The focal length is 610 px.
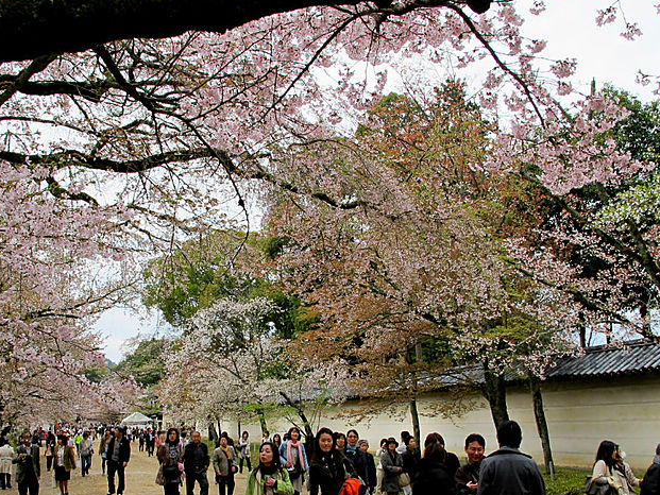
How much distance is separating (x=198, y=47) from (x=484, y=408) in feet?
55.6

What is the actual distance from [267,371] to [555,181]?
19.9 metres

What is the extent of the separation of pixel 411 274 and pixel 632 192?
15.4 feet

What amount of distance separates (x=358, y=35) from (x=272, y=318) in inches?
1024

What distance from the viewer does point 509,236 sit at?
1609 centimetres

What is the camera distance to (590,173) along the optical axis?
691cm

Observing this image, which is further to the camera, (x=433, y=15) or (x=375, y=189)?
(x=375, y=189)

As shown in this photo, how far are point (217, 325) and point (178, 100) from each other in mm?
23516

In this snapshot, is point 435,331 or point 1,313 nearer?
point 1,313

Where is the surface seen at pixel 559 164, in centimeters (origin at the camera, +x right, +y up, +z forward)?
(260, 94, 726)

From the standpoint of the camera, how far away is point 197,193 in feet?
24.1

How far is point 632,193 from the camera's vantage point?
13.0m

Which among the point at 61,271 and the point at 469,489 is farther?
the point at 61,271

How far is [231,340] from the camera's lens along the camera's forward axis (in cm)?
2766

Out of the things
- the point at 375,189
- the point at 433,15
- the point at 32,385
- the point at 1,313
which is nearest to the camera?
the point at 433,15

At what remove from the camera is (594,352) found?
17.6 m

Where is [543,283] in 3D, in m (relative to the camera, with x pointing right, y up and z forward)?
(4.74, -0.82, 14.05)

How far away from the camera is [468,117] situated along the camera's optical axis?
53.3ft

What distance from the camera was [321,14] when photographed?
571cm

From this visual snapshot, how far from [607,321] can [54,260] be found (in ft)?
39.2

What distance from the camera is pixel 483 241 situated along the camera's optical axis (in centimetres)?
1140

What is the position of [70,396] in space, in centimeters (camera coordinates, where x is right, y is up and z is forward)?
(-1032, -594, 2326)

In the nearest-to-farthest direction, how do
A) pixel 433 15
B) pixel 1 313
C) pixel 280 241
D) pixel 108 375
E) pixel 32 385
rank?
1. pixel 433 15
2. pixel 1 313
3. pixel 32 385
4. pixel 280 241
5. pixel 108 375
